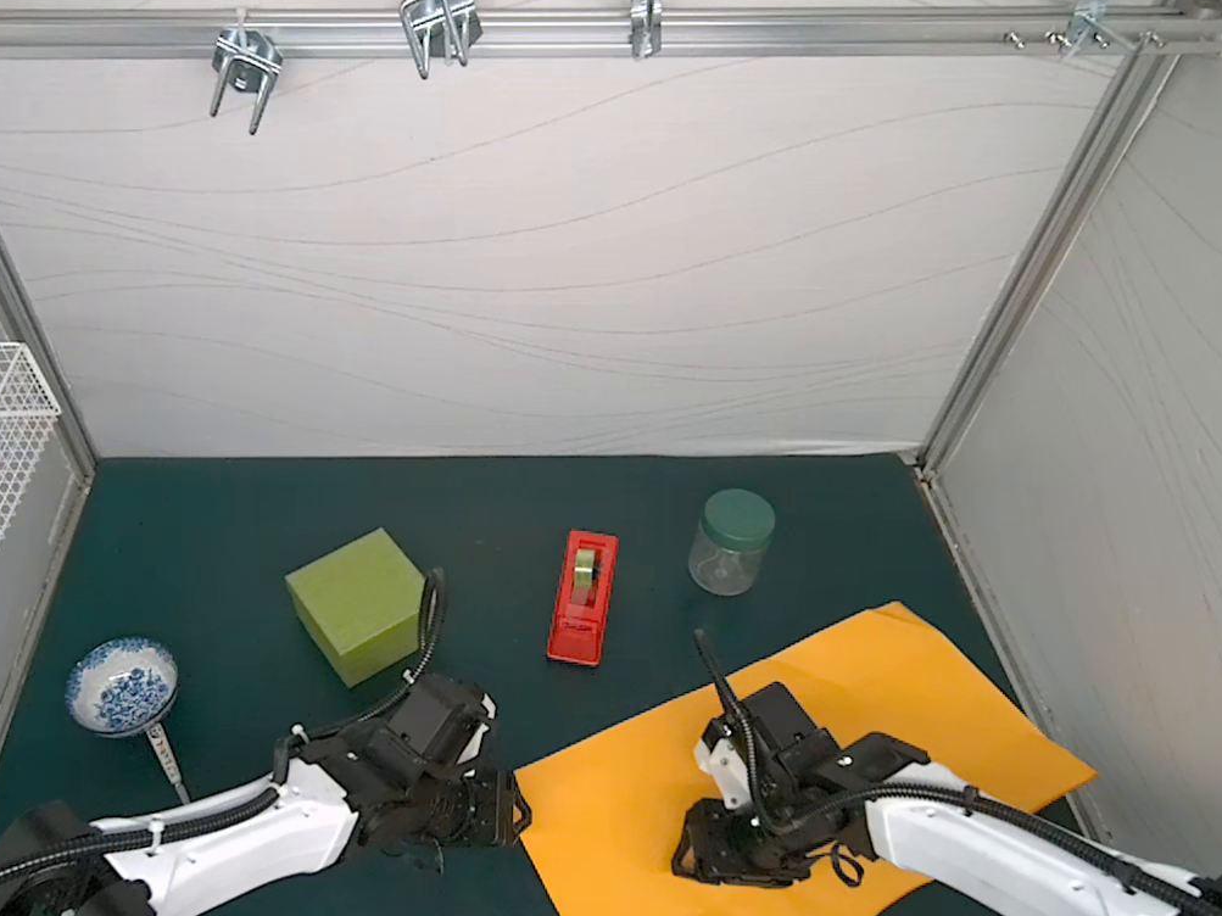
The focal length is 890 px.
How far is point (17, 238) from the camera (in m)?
1.015
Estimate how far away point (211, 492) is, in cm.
122.7
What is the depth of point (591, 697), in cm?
101.8
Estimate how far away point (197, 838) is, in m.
0.507
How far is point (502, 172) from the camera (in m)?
0.955
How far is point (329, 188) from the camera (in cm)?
96.9
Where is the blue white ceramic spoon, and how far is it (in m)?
(118, 687), 0.998 m
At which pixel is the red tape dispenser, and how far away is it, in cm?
(580, 631), 98.8 cm
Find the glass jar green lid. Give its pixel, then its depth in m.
(731, 532), 1.035 m
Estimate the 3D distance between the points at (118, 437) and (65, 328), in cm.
18.7
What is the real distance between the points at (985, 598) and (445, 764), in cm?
82.3
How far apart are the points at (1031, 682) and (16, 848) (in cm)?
109.9
